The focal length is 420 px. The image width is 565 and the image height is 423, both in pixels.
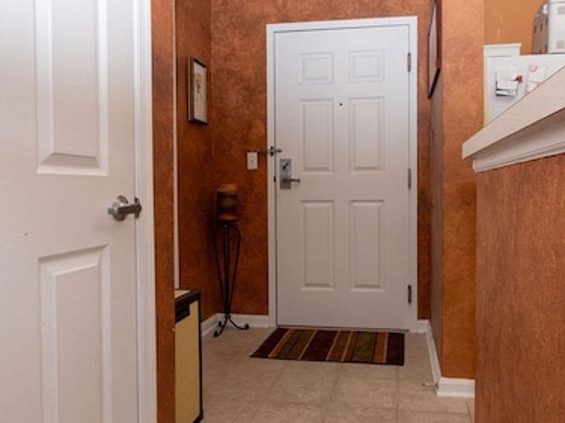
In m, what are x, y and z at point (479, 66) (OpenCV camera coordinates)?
(0.91, -0.67, 1.84)

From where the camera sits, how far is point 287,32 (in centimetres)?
300

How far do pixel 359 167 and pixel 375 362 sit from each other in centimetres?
129

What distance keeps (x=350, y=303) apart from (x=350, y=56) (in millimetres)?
1734

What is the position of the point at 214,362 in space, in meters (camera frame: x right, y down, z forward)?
(-0.37, 0.86, 2.53)

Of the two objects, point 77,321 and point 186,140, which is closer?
point 77,321

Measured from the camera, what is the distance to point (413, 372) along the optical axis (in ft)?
7.29

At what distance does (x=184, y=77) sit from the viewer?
2.77 m

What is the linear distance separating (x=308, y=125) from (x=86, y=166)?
6.79 feet

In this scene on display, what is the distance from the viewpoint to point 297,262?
3082 millimetres

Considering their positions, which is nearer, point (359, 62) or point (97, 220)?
point (97, 220)

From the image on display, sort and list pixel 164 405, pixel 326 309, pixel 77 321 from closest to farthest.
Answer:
1. pixel 77 321
2. pixel 164 405
3. pixel 326 309

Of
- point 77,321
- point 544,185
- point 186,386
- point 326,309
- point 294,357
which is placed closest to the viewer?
point 544,185

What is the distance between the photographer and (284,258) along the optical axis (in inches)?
122

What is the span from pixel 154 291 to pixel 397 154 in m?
2.00

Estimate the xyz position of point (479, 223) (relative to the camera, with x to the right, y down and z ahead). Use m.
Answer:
(0.48, 0.03, 0.97)

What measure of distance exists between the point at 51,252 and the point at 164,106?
0.60m

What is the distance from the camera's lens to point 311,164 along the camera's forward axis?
3020 millimetres

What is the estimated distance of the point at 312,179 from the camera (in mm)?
3021

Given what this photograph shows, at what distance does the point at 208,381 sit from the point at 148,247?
122cm

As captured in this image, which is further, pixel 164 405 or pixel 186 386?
pixel 186 386

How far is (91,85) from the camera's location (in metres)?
1.10

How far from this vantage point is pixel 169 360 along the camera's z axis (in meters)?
1.45
